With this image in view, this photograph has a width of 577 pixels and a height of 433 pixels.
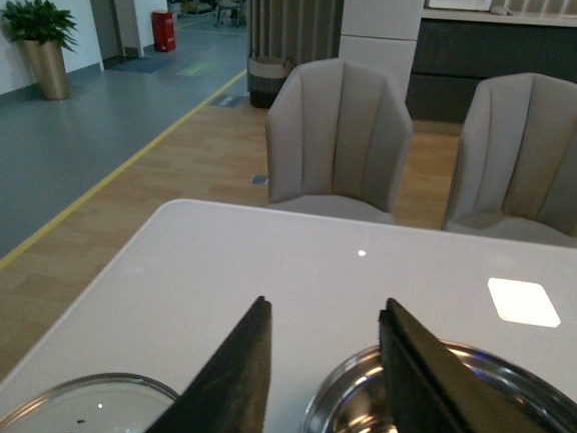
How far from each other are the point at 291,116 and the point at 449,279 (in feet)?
2.83

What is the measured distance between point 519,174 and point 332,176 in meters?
0.64

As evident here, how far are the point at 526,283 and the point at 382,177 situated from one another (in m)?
0.77

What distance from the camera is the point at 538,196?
4.455ft

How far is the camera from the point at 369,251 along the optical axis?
2.346ft

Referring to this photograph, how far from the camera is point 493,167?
1.32 m

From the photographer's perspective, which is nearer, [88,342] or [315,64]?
[88,342]

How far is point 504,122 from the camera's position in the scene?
1271mm

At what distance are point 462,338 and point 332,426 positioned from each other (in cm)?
32.8

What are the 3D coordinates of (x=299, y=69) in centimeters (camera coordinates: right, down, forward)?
(3.6, -50.0, 137.3)

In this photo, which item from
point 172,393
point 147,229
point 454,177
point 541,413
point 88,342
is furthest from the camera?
point 454,177

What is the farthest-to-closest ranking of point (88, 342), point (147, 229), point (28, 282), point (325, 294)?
1. point (28, 282)
2. point (147, 229)
3. point (325, 294)
4. point (88, 342)

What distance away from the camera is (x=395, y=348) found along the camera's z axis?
86mm

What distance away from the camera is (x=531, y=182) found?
1338mm

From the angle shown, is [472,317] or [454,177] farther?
[454,177]

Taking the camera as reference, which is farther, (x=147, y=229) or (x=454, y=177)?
(x=454, y=177)

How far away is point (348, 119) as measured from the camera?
54.96 inches

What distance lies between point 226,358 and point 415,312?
0.57 m

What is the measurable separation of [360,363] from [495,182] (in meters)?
1.23

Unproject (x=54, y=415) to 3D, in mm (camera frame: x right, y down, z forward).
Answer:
(-256, 218, 428)

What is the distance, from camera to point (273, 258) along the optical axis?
69.0cm

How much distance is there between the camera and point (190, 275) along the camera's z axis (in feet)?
2.12

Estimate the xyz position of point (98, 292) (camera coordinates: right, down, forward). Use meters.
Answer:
(-0.289, 0.115, 0.603)
